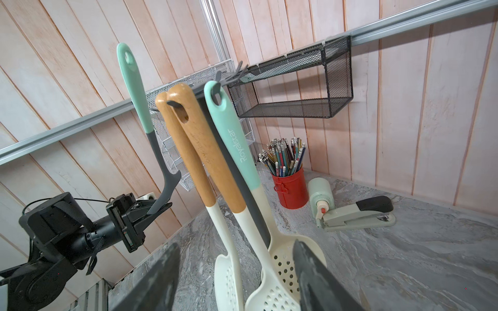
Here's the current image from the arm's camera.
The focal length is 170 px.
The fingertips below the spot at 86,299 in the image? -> No.
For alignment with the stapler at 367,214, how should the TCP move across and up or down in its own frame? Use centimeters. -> Go 29.5 cm right and 20.9 cm down.
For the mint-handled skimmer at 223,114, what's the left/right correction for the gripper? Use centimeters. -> About 1.4 cm left, I think.
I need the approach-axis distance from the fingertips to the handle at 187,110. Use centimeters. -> About 8.1 cm.
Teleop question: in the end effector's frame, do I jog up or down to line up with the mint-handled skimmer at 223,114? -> Move up.
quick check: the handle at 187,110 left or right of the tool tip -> Left!
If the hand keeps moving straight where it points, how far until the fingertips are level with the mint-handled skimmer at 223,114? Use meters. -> Estimated 0.086 m.
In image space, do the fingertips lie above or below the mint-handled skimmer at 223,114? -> The fingertips appear below the mint-handled skimmer at 223,114 in the image.
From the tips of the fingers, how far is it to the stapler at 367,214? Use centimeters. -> roughly 43.4 cm
